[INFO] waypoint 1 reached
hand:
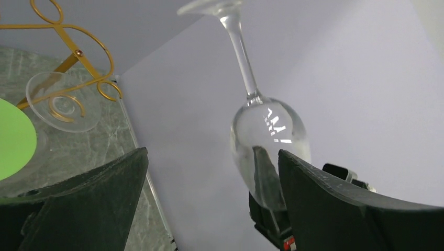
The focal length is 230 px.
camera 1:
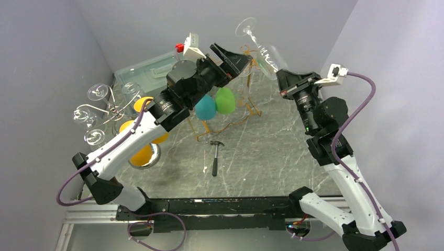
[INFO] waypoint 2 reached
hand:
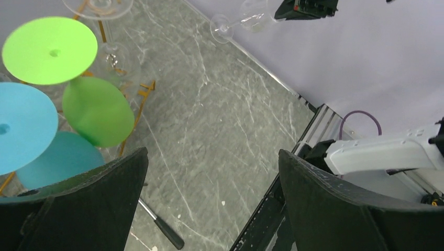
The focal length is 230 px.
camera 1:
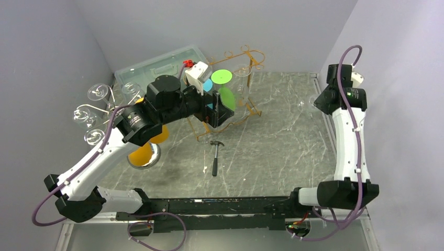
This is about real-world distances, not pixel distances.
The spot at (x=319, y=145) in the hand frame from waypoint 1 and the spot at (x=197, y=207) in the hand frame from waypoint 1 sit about 0.433 meters from each other.
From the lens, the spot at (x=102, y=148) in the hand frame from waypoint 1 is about 0.653 meters away.
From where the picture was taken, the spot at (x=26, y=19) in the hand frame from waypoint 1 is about 0.500 meters away.
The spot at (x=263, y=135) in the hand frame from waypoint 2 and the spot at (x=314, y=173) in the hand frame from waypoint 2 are 0.556 meters apart.
